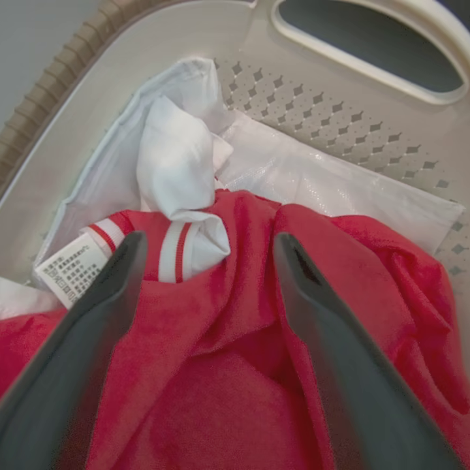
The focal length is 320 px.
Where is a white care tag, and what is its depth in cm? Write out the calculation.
Position in the image: (67, 271)
Edge pixels: (51, 289), (99, 248)
Size in pixels = √((99 − 51)² + (289 − 248)²) = 63 px
True size ≈ 2.9 cm
Distance = focal length × true size ÷ size in pixels = 320 × 2.9 ÷ 63 = 14.7 cm
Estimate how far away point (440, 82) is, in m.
0.144
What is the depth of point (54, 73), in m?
0.132
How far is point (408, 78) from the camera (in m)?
0.151
